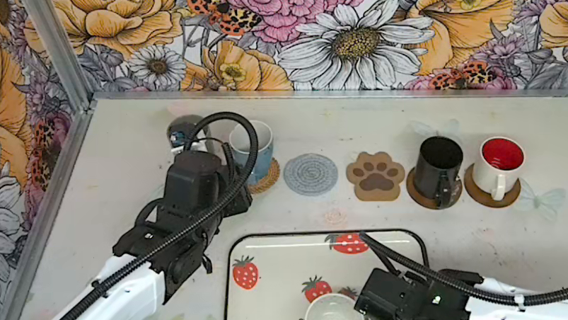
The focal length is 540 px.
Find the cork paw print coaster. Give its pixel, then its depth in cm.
(375, 177), 109.8 cm
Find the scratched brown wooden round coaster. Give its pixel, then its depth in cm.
(412, 179), 107.5 cm
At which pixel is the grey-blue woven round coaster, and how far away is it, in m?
(307, 174), 1.094 m
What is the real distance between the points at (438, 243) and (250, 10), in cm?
60.0
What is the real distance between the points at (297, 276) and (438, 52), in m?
0.59
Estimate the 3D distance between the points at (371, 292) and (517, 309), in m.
0.18
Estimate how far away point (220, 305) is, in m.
0.92
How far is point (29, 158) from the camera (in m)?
1.06
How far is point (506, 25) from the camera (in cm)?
115.0
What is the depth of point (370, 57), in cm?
121.6
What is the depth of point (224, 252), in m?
0.97
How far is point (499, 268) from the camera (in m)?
0.97
